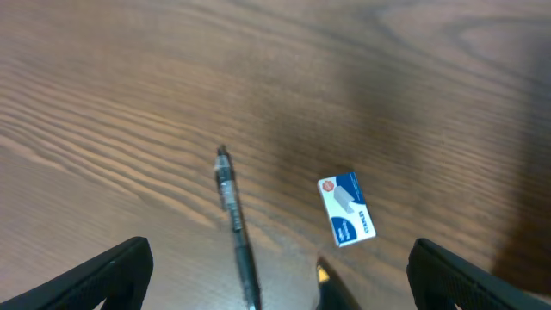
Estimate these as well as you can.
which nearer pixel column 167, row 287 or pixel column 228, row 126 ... pixel column 167, row 287
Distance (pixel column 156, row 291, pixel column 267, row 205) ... 11.4 cm
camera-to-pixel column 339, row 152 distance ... 24.6 cm
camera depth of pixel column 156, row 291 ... 22.6 cm
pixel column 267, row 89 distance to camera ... 27.0 cm
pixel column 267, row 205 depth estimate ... 23.9 cm
